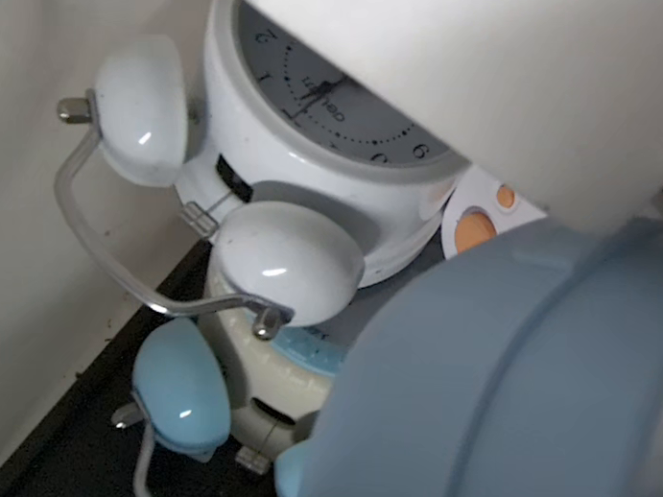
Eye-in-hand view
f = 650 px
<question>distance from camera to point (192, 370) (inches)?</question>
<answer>8.4 inches</answer>
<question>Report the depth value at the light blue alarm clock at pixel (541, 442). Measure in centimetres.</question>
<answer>6.5 centimetres</answer>
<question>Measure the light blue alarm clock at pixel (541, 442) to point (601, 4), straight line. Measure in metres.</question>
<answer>0.042 metres</answer>
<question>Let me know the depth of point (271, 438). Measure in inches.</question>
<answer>8.4 inches</answer>
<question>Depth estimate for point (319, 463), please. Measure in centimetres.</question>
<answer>8.0 centimetres</answer>
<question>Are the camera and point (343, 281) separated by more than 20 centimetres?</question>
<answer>no</answer>
